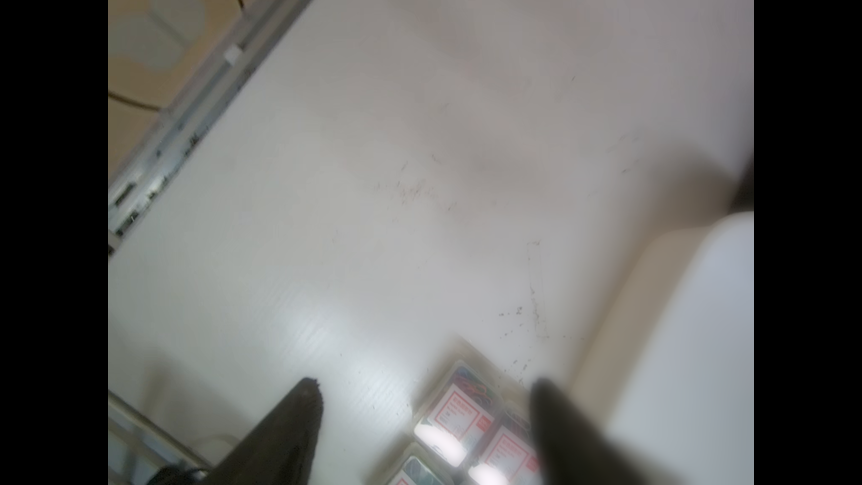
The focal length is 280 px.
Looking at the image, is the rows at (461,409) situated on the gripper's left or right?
Right
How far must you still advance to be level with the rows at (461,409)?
8.5 centimetres
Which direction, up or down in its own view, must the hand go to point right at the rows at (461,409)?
Down
